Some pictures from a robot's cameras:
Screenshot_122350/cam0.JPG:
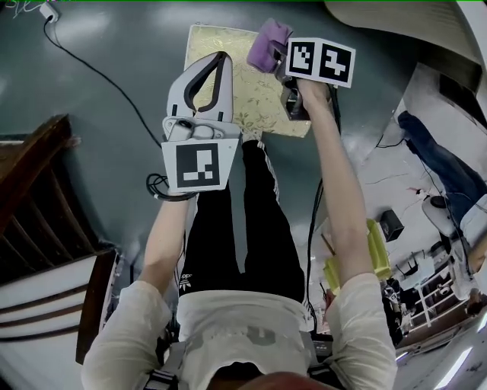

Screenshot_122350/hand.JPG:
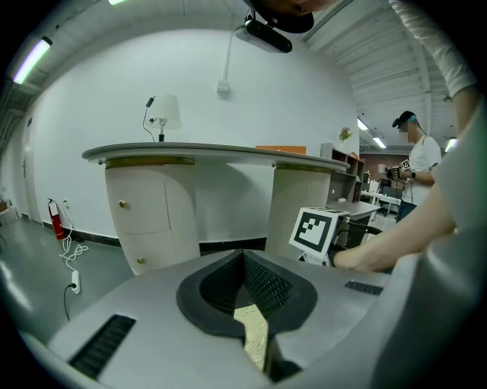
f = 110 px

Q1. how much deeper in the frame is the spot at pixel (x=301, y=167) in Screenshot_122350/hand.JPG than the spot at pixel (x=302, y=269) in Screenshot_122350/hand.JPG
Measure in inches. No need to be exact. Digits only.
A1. 14

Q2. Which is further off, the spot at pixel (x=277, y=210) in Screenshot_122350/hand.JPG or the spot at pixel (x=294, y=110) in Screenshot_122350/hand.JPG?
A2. spot at pixel (x=294, y=110) in Screenshot_122350/hand.JPG

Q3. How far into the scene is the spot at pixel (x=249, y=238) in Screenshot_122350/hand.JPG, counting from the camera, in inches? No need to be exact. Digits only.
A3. 40

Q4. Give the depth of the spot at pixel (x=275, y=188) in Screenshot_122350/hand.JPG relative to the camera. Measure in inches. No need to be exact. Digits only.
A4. 22

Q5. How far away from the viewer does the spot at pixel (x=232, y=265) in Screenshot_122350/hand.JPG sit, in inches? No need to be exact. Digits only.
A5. 3

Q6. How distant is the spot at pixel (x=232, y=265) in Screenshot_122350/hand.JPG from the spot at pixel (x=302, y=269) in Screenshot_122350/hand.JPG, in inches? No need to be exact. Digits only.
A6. 2

